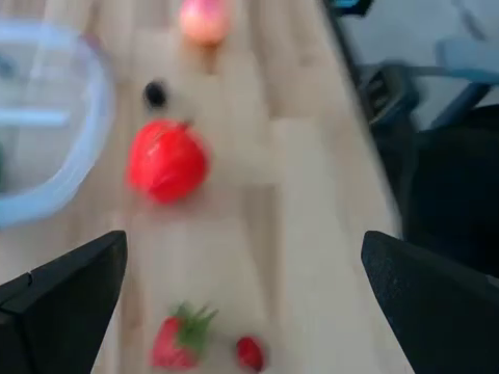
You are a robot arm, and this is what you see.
Relative to the jaws, the side-to-side position of the red strawberry at (179, 346) is 0.035 m left.
Along where the gripper points, the separation between its tips and the red strawberry at (179, 346) is 0.055 m.
